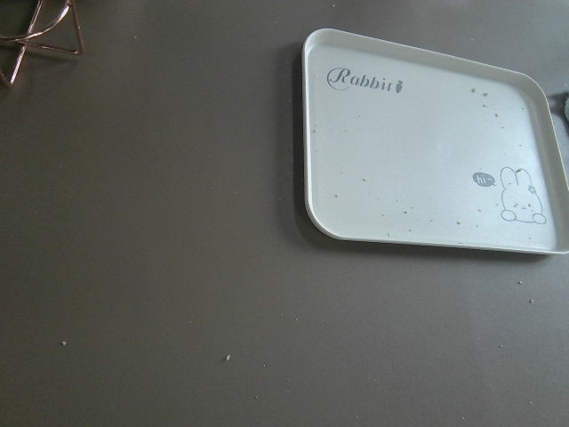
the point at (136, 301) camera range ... 11.7 in
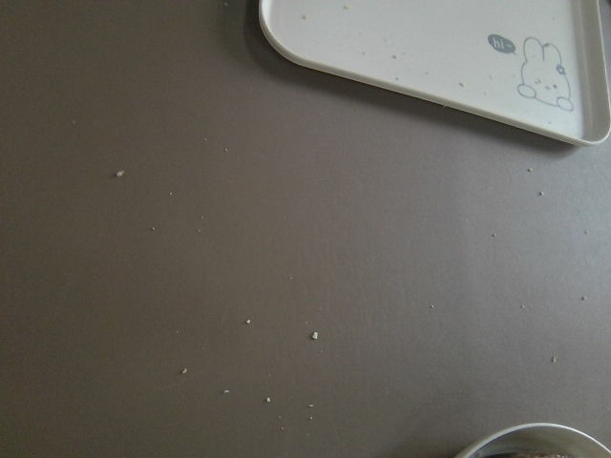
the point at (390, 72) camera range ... 12.5 in
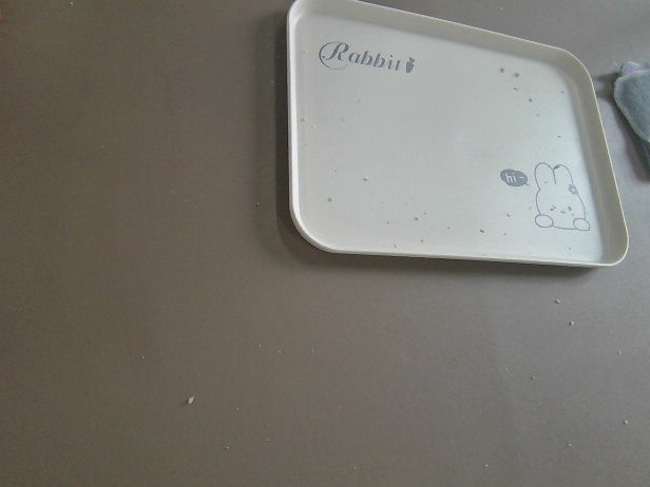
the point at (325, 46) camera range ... 15.7 in
